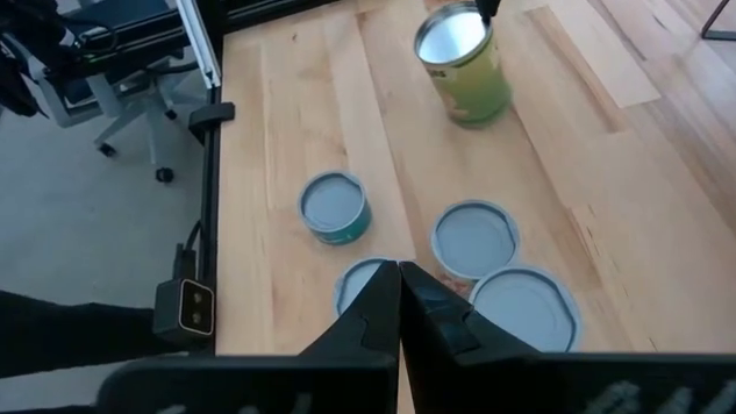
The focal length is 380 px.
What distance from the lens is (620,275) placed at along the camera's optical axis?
0.30 metres

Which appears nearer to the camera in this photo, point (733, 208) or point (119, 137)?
point (733, 208)

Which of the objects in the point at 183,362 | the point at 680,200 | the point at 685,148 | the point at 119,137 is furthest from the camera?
the point at 119,137

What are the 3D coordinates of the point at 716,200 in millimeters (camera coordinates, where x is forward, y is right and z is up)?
(316, 294, 5)

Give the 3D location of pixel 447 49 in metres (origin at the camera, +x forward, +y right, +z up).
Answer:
(0.324, 0.068, 0.135)

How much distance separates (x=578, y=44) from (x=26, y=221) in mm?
2134

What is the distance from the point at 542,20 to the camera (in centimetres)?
45.2

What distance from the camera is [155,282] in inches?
53.60

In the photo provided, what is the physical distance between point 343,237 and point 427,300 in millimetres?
271

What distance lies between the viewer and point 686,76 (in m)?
0.38

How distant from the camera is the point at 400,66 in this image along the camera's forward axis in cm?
45.9

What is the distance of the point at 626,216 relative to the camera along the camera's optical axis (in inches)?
12.72

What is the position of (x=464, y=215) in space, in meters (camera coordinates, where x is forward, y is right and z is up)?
(0.294, 0.075, -0.007)

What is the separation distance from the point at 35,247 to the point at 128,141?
0.58 meters

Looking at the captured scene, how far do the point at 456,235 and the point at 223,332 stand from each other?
22.6cm

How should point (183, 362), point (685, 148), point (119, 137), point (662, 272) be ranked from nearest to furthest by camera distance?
1. point (183, 362)
2. point (662, 272)
3. point (685, 148)
4. point (119, 137)

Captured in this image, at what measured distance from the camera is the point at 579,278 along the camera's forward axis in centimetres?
30.6

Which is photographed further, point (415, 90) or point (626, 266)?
point (415, 90)

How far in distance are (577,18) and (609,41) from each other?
5.1cm

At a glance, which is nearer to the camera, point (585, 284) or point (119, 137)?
point (585, 284)

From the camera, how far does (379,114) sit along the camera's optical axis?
430 millimetres

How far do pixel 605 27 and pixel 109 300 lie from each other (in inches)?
63.90

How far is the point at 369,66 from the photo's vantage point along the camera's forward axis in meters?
0.47
